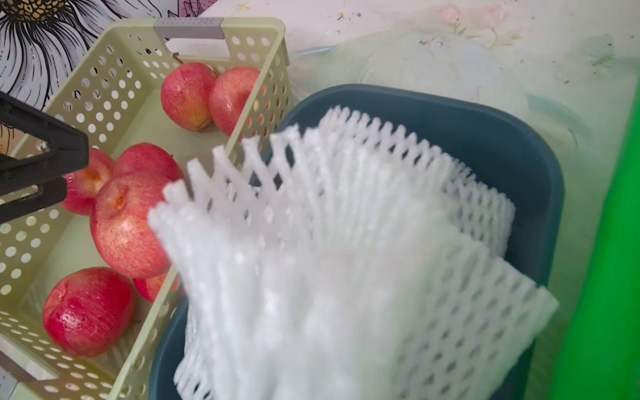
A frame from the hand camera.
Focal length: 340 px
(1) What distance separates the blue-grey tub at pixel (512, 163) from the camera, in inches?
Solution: Around 8.5 inches.
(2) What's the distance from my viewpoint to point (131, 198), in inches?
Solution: Roughly 6.8 inches from the viewpoint.
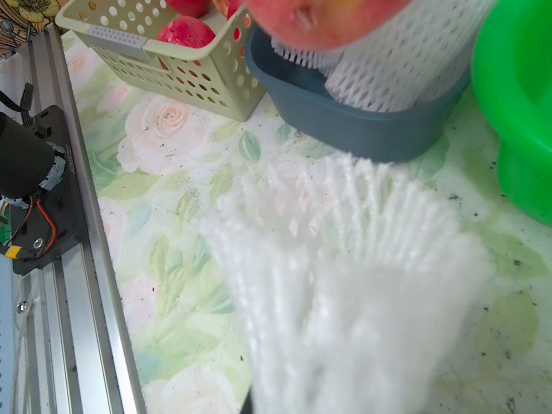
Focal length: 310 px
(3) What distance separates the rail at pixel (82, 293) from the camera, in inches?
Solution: Around 10.5 inches.
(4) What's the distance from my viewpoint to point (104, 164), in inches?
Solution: Roughly 12.8 inches from the viewpoint.
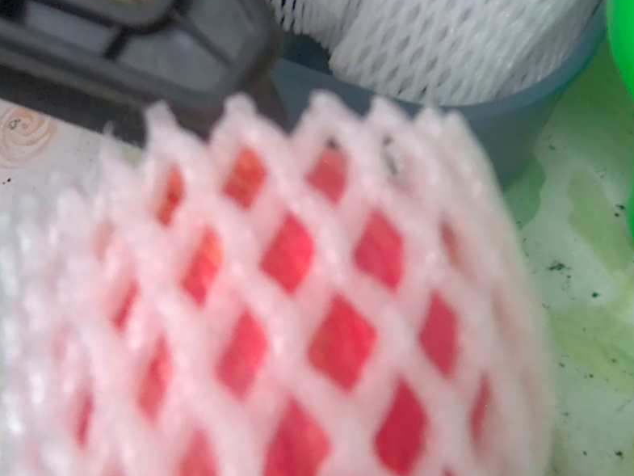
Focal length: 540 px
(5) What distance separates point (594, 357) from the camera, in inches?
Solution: Around 7.7 inches.
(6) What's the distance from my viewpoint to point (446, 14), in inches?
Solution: Roughly 7.9 inches from the viewpoint.
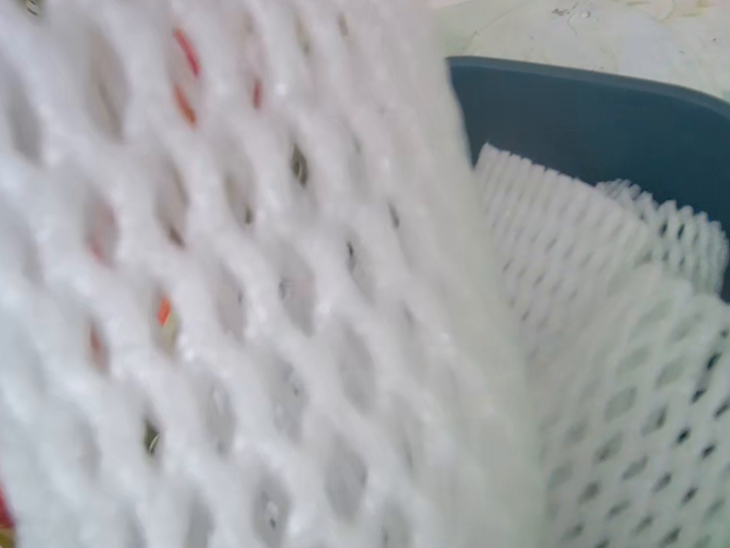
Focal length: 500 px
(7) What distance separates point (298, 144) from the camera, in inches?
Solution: Around 2.4 inches.
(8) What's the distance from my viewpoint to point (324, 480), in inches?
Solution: Roughly 2.3 inches from the viewpoint.
